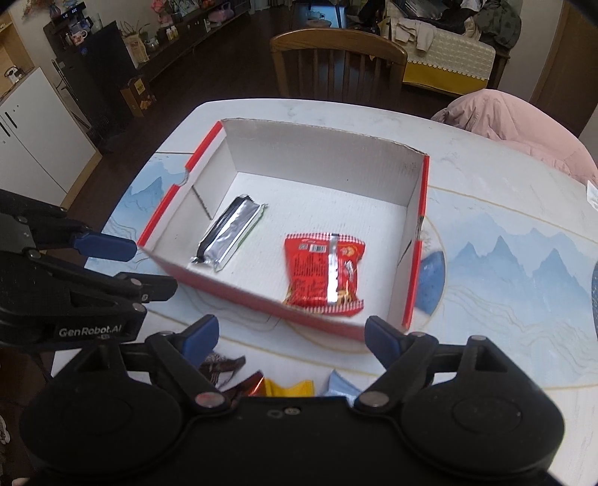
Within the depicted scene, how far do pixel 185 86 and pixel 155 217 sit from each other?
2.411 metres

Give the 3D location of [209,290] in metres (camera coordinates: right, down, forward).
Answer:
(-0.102, 0.044, 0.325)

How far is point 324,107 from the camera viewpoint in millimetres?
510

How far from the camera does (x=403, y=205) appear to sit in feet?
1.257

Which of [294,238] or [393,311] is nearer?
[393,311]

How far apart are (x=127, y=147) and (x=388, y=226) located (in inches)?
81.94

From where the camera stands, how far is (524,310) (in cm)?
29.5

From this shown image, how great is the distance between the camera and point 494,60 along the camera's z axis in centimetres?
114.9

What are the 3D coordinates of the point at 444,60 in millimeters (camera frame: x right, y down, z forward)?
(979, -1265, 1285)

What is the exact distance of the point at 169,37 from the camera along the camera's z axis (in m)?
1.999

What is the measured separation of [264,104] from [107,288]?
53.8 centimetres

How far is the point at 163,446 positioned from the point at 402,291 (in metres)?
0.264

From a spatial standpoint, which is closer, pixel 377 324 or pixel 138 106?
pixel 377 324

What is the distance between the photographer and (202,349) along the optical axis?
11.2 cm

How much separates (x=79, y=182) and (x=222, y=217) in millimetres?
2005

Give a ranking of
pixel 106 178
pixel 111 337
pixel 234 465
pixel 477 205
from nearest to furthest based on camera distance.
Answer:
pixel 234 465 → pixel 111 337 → pixel 477 205 → pixel 106 178

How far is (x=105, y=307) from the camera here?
0.100 meters

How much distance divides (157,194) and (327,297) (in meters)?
0.352

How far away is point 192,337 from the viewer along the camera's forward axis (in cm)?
10.4

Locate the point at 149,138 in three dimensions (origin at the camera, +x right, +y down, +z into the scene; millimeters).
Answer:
(-1058, -853, 1716)

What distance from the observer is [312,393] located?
0.878ft

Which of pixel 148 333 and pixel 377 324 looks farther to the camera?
pixel 148 333

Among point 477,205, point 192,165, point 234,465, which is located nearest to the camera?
point 234,465
